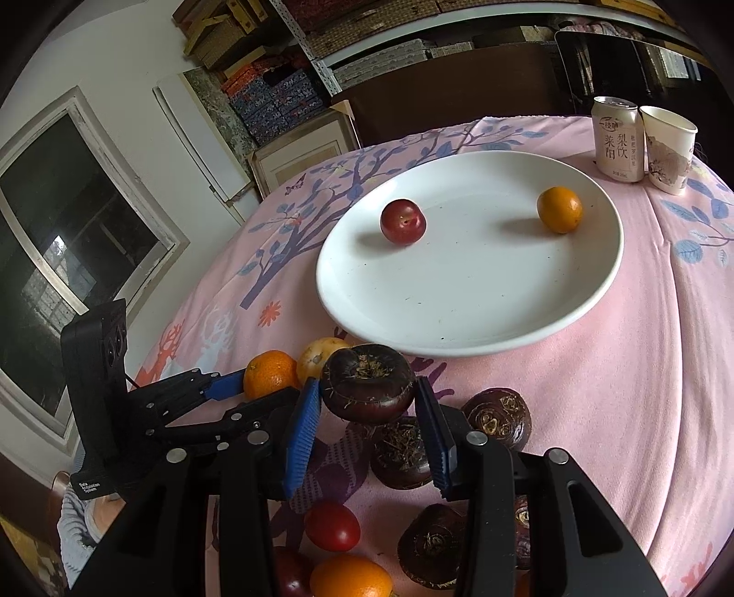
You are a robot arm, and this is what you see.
**Question:** Point column 558, row 397 — depth?
A: 0.071 meters
B: 0.124 meters
**Answer:** B: 0.124 meters

**Question:** Who's closer to the camera, point column 578, row 261 or point column 271, row 311?
A: point column 271, row 311
B: point column 578, row 261
**Answer:** B: point column 578, row 261

**Question:** Need to know if point column 224, row 350 is further from the camera than point column 434, row 443.
A: Yes
B: No
**Answer:** A: Yes

